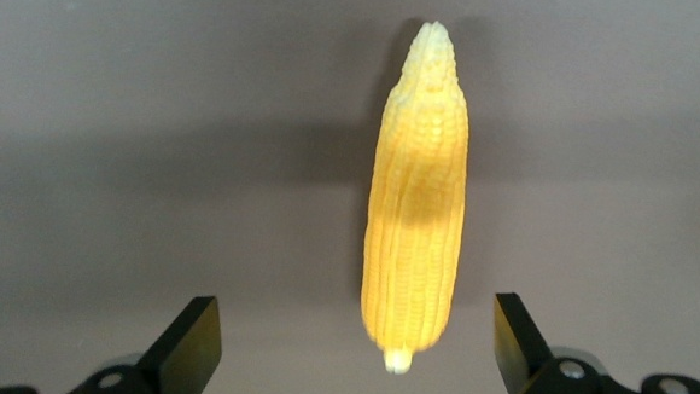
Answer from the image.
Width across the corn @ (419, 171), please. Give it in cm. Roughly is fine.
4 cm.
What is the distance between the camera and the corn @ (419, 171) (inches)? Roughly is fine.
8 in.
